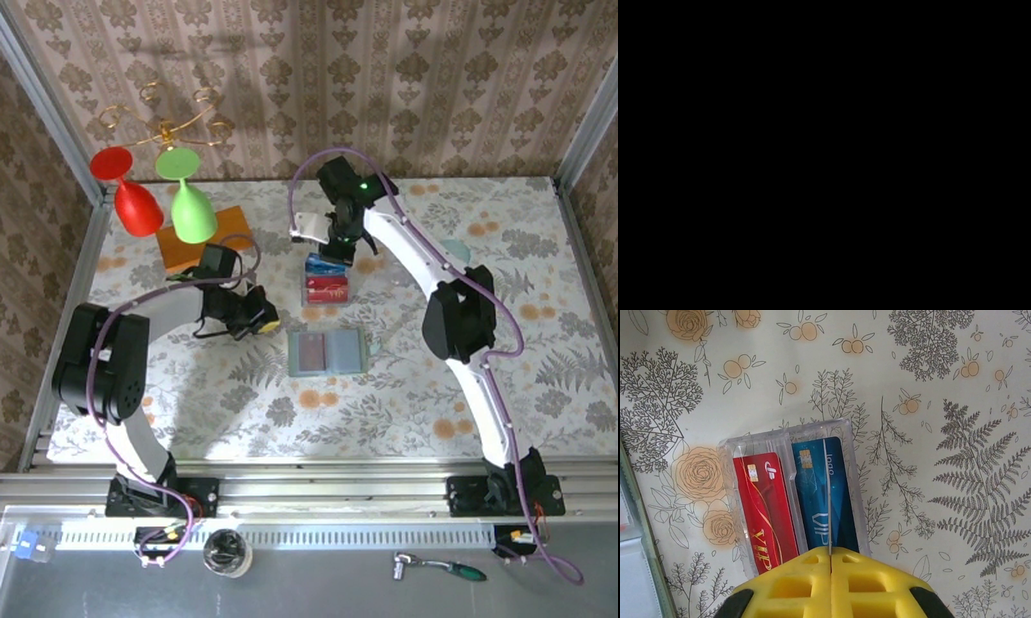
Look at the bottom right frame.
Prompt: How much farther from the viewer is the spot at (x=959, y=324) than the red credit card at (x=764, y=503)?
Response: 1.6 inches

Prompt: Of the two, the spot at (x=720, y=592) and the blue credit card at (x=813, y=496), which one is farther back?
Response: the spot at (x=720, y=592)

Prompt: What is the distance between the camera and the spot at (x=883, y=402)?
Response: 7.6 inches

Prompt: Estimate the camera's range to the spot at (x=869, y=445).
Response: 7.6 inches

